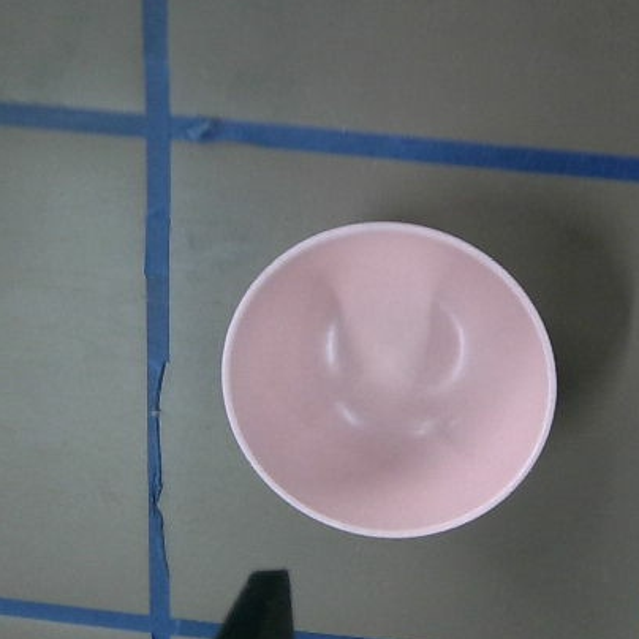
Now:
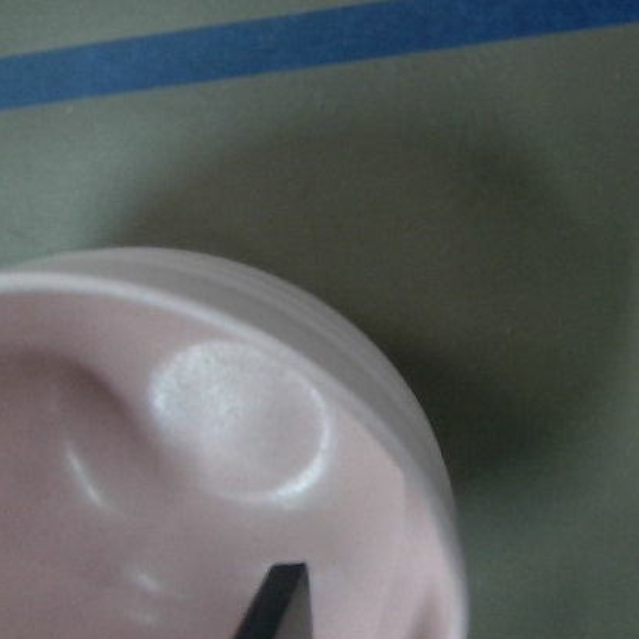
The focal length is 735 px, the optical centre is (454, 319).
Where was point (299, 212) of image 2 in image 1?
[475, 238]
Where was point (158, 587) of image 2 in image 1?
[333, 436]
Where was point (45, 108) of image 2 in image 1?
[362, 159]
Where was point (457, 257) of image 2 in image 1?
[549, 277]
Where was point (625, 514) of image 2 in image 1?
[604, 443]
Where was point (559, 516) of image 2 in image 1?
[567, 438]
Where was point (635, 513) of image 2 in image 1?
[609, 443]
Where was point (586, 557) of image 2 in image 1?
[576, 468]
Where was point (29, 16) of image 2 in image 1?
[373, 116]
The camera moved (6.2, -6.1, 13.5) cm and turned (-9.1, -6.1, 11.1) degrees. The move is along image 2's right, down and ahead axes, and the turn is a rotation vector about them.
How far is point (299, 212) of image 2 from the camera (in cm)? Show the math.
In image 1: (475, 238)
Lens distortion: small
Without the rotation = (475, 238) rotated by (9.1, 6.1, -11.1) degrees = (527, 106)
Shift in x = 527 - 299 = 228 px
Pixels from centre = 527 - 454 = 73 px
Depth = (focal length * move right - pixels from centre * move ahead) / shift = (735 * 6.2 - 73 * 13.5) / 228 = (4557 - 985.5) / 228 = 3571.5 / 228 = 15.7 cm
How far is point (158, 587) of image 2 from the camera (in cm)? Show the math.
In image 1: (333, 436)
Lens distortion: small
Without the rotation = (333, 436) rotated by (9.1, 6.1, -11.1) degrees = (426, 331)
Shift in x = 426 - 158 = 268 px
Pixels from centre = 426 - 454 = -28 px
Depth = (focal length * move right - pixels from centre * move ahead) / shift = (735 * 6.2 - (-28) * 13.5) / 268 = (4557 - (-378)) / 268 = 4935 / 268 = 18.4 cm
